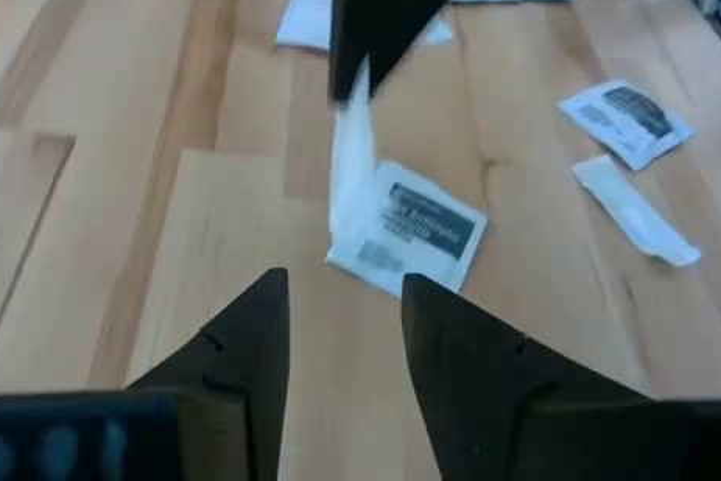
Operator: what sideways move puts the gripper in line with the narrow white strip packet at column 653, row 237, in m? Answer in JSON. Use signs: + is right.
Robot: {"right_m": 0.139}
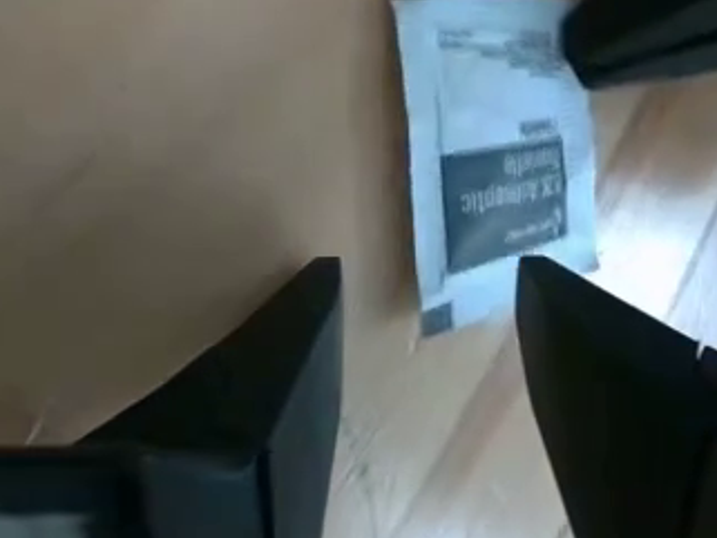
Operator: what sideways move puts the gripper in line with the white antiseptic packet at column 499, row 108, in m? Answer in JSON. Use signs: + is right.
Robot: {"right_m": 0.011}
